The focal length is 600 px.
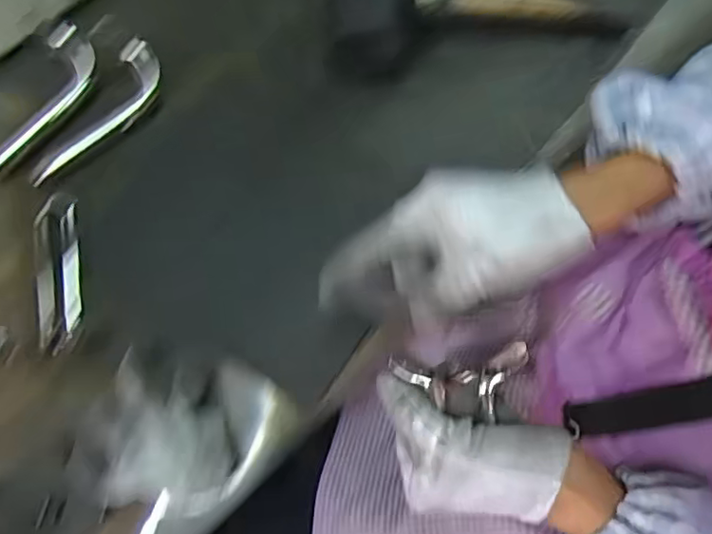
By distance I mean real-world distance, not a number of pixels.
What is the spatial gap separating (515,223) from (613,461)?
17.2 centimetres

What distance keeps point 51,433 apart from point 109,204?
16.4cm

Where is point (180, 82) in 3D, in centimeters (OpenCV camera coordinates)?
(-13.7, -14.4, 46.4)

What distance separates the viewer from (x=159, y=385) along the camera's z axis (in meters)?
0.360

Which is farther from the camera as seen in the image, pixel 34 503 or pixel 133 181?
pixel 133 181

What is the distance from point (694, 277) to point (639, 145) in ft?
0.298

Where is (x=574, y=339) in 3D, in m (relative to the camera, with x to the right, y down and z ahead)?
(0.144, 0.048, 0.390)

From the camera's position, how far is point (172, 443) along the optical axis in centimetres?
34.9

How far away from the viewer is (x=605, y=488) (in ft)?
1.000

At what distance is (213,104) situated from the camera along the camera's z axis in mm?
458

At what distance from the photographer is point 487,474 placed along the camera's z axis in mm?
293

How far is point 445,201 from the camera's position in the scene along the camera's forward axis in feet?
0.989

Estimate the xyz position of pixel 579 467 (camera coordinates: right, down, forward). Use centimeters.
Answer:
(11.5, 10.3, 30.7)

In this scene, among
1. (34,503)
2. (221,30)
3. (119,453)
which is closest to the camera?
(119,453)

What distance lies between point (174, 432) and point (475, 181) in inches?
8.85

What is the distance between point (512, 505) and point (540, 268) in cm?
12.4

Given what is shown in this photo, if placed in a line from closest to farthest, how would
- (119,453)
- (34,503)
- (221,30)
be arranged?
1. (119,453)
2. (34,503)
3. (221,30)

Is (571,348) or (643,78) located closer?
(643,78)

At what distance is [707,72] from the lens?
331mm

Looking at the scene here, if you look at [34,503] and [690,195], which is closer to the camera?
[690,195]

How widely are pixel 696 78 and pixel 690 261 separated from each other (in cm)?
10.3

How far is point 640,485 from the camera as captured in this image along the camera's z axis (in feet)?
1.010

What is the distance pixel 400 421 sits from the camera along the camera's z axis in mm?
305
